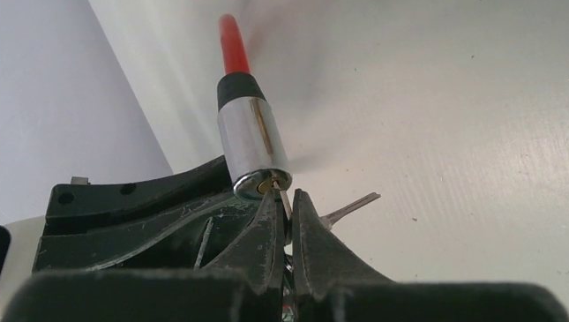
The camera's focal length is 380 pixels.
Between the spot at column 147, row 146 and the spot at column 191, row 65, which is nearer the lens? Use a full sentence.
Comparing how far the spot at column 191, row 65 and the spot at column 147, row 146 are from the camera, the nearer is the spot at column 191, row 65.

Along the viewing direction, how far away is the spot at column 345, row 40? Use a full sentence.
The spot at column 345, row 40 is at a depth of 0.239 m.

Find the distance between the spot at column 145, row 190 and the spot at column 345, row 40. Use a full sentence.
The spot at column 145, row 190 and the spot at column 345, row 40 are 0.150 m apart.

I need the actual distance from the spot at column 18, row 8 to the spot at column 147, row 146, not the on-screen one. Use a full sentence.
The spot at column 147, row 146 lies at a distance from the spot at column 18, row 8 of about 0.341 m.

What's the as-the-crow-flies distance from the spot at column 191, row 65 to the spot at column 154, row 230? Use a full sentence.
Taking depth into account, the spot at column 191, row 65 and the spot at column 154, row 230 are 0.307 m apart.

